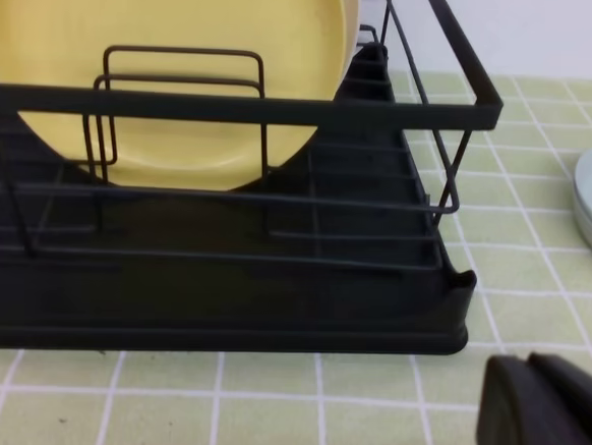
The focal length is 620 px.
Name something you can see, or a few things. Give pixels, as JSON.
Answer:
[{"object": "shelf", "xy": [213, 313]}, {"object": "plate", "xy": [163, 37]}]

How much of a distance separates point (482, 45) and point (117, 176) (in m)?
0.353

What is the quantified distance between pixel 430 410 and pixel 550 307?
0.339 ft

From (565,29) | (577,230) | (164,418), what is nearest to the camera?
(164,418)

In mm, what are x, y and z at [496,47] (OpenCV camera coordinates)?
(173, -150, 548)

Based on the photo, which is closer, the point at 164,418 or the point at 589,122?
the point at 164,418

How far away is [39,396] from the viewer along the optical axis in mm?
258

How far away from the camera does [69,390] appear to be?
0.850 ft

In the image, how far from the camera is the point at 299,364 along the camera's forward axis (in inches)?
11.18

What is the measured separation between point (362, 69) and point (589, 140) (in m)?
0.179

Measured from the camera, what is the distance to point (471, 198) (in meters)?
0.407

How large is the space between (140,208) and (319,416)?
0.158 m

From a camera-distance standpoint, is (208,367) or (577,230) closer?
(208,367)

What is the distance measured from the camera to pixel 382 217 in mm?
365

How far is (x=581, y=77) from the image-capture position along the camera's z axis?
1.858ft

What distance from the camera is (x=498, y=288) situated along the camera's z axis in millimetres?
341

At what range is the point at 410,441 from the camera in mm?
262

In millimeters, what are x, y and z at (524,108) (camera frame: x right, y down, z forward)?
(183, -91, 509)
